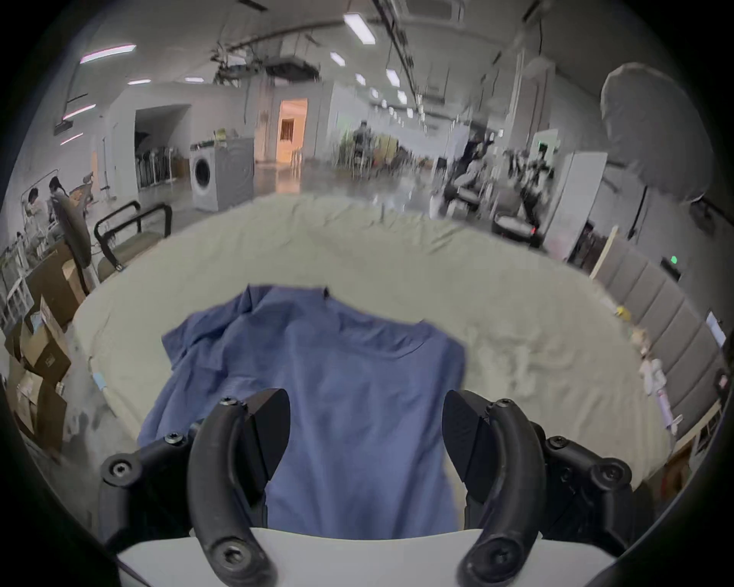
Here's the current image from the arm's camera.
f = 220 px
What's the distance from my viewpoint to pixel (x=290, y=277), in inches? 16.6 in
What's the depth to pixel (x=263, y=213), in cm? 71.7 cm
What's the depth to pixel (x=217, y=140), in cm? 141.9 cm
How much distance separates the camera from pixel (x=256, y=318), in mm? 293 mm
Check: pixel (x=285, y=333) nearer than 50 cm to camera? yes
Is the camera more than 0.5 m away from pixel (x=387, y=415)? no
